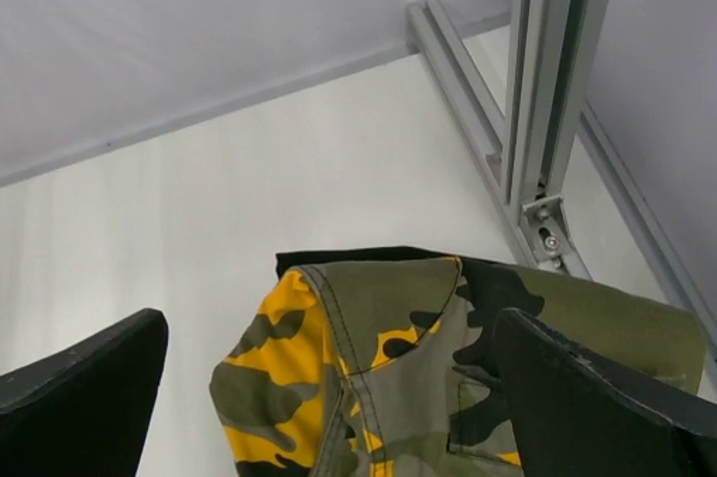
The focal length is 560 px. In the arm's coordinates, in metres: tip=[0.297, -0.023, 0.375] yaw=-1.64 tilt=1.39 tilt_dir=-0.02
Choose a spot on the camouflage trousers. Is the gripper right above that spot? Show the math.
Camouflage trousers: at (360, 400)
Where the gripper would land: (409, 446)
Gap right in the picture ≈ -0.025 m
Gap up in the picture ≈ 0.021 m
Picture right, in the arm's axes = (cos(yaw), sin(yaw)) = (cos(-1.64), sin(-1.64)) = (-0.069, -0.998)
Picture up, in the arm's axes = (-sin(yaw), cos(yaw)) = (0.998, -0.069)
Move = gap right · picture right + gap up · picture up = -0.025 · (-0.069, -0.998) + 0.021 · (0.998, -0.069) = (0.023, 0.024) m
Goal = tip + move = (0.297, -0.023) + (0.023, 0.024) = (0.320, 0.001) m
Length of the move = √(0.023² + 0.024²) = 0.033 m
Lined up (within 0.02 m)? 0.033 ≥ 0.02, so no
